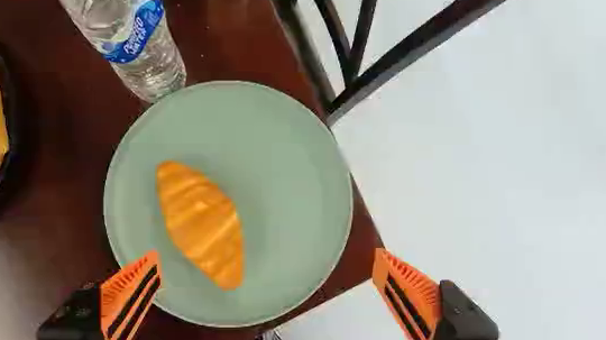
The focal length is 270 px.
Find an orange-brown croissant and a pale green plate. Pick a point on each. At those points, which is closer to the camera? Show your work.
Orange-brown croissant: at (200, 223), depth ~ 25.0 cm
Pale green plate: at (291, 158), depth ~ 29.4 cm
Depths: 25.0 < 29.4
Answer: orange-brown croissant
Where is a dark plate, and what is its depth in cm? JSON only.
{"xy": [7, 95], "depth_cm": 27.8}
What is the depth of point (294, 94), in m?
0.307
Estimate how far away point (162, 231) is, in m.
0.279
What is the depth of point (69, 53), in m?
0.291
